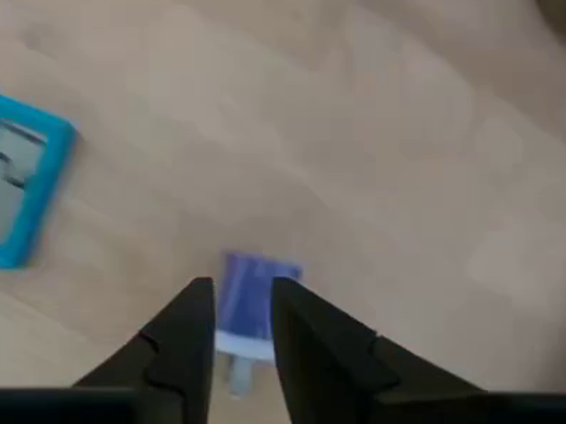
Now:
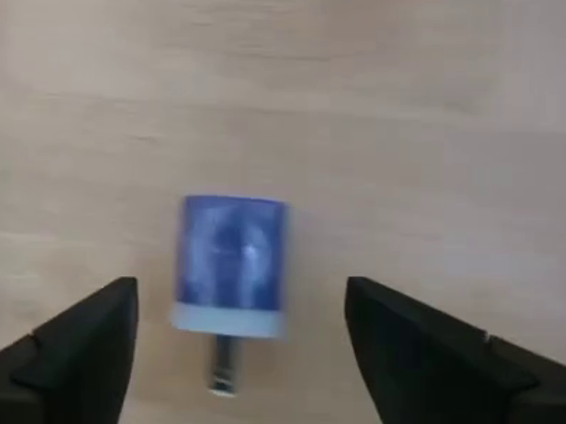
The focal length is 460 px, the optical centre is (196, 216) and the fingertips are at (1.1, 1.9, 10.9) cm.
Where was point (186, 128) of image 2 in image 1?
[248, 183]
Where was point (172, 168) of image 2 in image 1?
[226, 209]
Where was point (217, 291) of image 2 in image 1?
[240, 322]
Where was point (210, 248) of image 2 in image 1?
[242, 291]
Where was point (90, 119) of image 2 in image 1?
[182, 148]
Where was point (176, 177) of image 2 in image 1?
[225, 220]
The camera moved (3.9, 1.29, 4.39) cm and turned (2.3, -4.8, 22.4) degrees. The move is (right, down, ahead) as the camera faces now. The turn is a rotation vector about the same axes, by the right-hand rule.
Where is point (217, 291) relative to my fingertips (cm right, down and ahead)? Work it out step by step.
Match in image 1: (240, 322)
Lens distortion: small
Without the rotation = (240, 322) rotated by (-2.3, 4.8, -22.4) degrees = (321, 310)
Disparity in x = 321 - 217 = 104 px
Pixels from centre = 321 - 196 = 125 px
Depth = (focal length × move right - pixels from centre × move ahead) / disparity = (460 × 3.9 - 125 × 4.39) / 104 = (1794 - 548.75) / 104 = 1245.25 / 104 = 12.0 cm
Right of the camera = (x - centre x) × depth / focal length = (217 - 196) × 12.0 / 460 = 0.5 cm
Down from the camera = (y - centre y) × depth / focal length = (291 - 216) × 12.0 / 460 = 2.0 cm
From the fingertips = (right, down, depth) - fingertips = (0.5, 2.0, 12.0) - (1.1, 1.9, 10.9) = (-0.6, 0.1, 1.1) cm
Between the fingers? maybe
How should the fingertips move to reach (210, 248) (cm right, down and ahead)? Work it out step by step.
Match in image 1: (242, 291)
Lens distortion: small
Without the rotation = (242, 291) rotated by (-2.3, 4.8, -22.4) degrees = (310, 280)
Disparity in x = 310 - 210 = 100 px
Pixels from centre = 310 - 196 = 114 px
Depth = (focal length × move right - pixels from centre × move ahead) / disparity = (460 × 3.9 - 114 × 4.39) / 100 = (1794 - 500.46) / 100 = 1293.54 / 100 = 12.9 cm
Right of the camera = (x - centre x) × depth / focal length = (210 - 196) × 12.9 / 460 = 0.4 cm
Down from the camera = (y - centre y) × depth / focal length = (248 - 216) × 12.9 / 460 = 0.9 cm
From the fingertips = (right, down, depth) - fingertips = (0.4, 0.9, 12.9) - (1.1, 1.9, 10.9) = (-0.7, -1.0, 2.0) cm
Between the fingers? no
